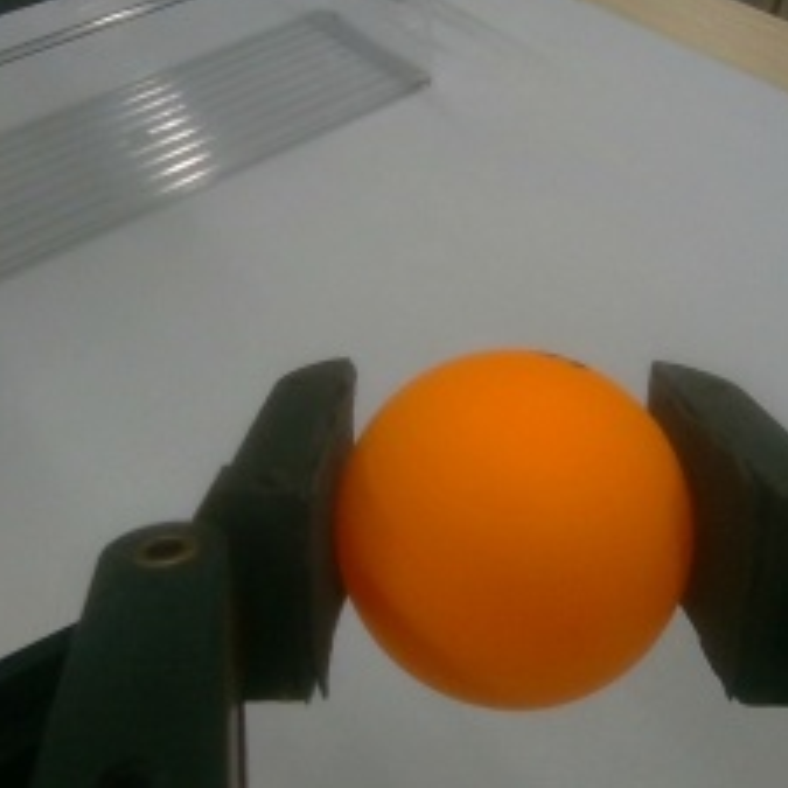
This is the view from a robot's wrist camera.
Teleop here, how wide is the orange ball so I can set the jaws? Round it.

The real width of the orange ball is roughly 4 cm.

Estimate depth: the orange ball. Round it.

The range from the camera to the orange ball is 7 cm.

